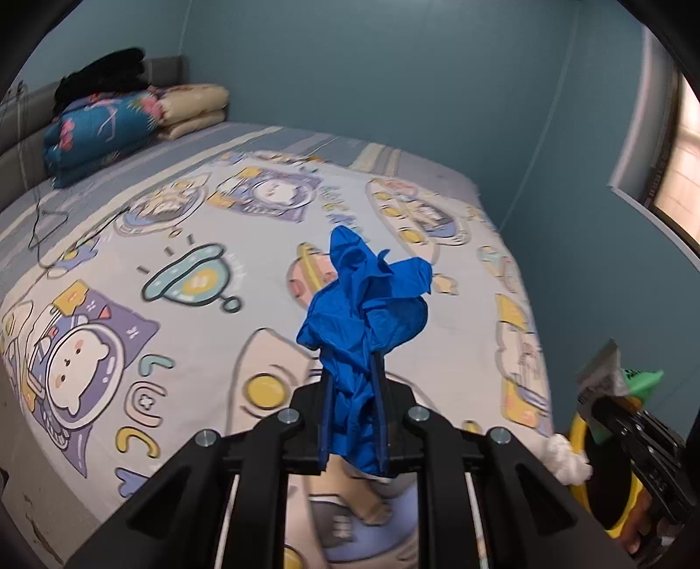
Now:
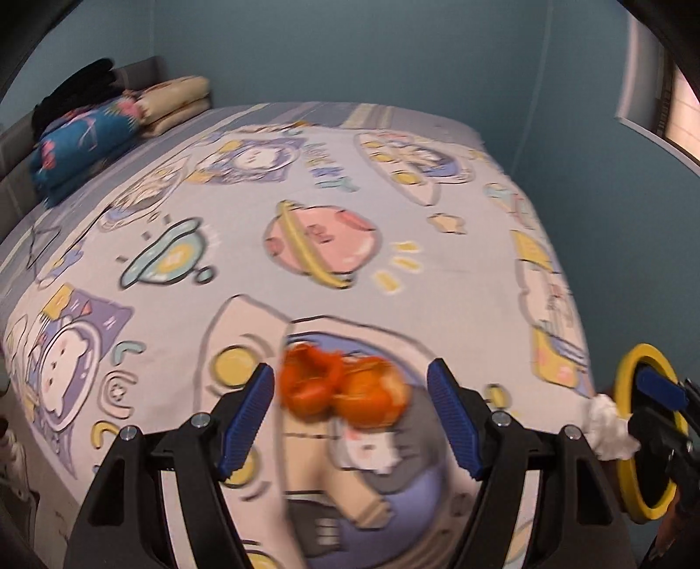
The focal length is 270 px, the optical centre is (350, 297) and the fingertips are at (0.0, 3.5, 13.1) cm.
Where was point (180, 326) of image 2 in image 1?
[210, 349]
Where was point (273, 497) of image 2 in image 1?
[298, 499]
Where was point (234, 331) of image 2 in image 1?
[263, 360]
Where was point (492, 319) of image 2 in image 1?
[473, 369]
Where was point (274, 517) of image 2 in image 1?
[299, 515]
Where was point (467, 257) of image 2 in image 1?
[456, 316]
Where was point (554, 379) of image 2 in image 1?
[519, 420]
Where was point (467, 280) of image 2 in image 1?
[455, 336]
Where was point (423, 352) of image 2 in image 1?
[418, 392]
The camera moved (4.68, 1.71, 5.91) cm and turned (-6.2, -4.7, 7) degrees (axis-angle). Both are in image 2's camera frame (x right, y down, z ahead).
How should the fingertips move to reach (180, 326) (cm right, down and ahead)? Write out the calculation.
Match in image 1: (210, 349)
Lens distortion: too large to triangulate
Estimated depth ≈ 24.8 cm
Right of the camera ≈ -18.3 cm
Down from the camera ≈ 3.1 cm
From the fingertips = (right, down, depth) − fingertips = (-18.3, 3.1, 24.8) − (0.0, 3.5, 13.1) = (-18.3, -0.4, 11.7) cm
Between the fingers? no
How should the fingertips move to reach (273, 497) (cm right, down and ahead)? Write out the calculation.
Match in image 1: (298, 499)
Lens distortion: too large to triangulate
Estimated depth ≈ 15.0 cm
Right of the camera ≈ -5.6 cm
Down from the camera ≈ 14.6 cm
From the fingertips = (right, down, depth) − fingertips = (-5.6, 14.6, 15.0) − (0.0, 3.5, 13.1) = (-5.6, 11.1, 1.9) cm
Between the fingers? no
